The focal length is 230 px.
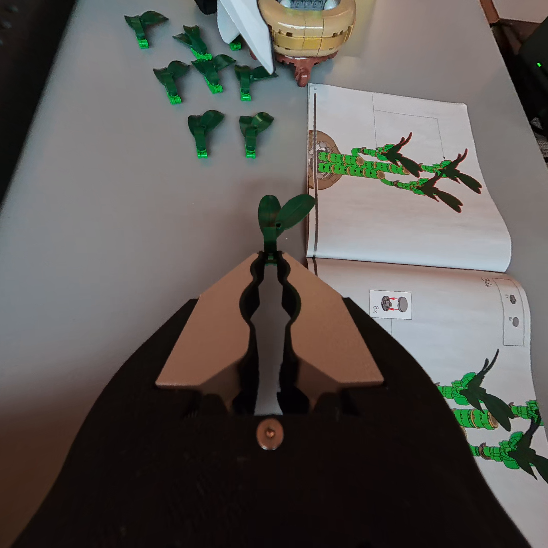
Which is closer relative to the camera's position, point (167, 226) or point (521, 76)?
point (167, 226)

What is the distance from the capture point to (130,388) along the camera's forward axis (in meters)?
0.06

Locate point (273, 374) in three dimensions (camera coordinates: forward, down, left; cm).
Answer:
(16.2, 7.1, 0.1)

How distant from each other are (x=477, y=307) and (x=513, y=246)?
0.276ft

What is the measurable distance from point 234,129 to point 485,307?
0.867 feet

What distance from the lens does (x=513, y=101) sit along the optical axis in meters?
0.27

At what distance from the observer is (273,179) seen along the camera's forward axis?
0.21m

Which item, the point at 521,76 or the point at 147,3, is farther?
the point at 521,76

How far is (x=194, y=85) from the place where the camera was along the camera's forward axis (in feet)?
0.75

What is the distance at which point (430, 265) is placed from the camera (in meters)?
0.20

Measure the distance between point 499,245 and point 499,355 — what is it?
9.2 centimetres

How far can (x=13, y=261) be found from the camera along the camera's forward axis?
0.17 m

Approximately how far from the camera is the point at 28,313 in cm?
15.7

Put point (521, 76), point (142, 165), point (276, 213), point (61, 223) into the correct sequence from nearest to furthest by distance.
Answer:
point (276, 213) < point (61, 223) < point (142, 165) < point (521, 76)

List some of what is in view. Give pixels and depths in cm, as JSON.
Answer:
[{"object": "open instruction booklet", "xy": [400, 231], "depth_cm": 19.8}]

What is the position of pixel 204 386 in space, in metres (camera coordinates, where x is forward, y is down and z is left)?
(0.064, 0.031, 0.019)

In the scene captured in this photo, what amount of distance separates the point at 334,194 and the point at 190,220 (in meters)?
0.13

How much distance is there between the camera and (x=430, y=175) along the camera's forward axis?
22.2 cm
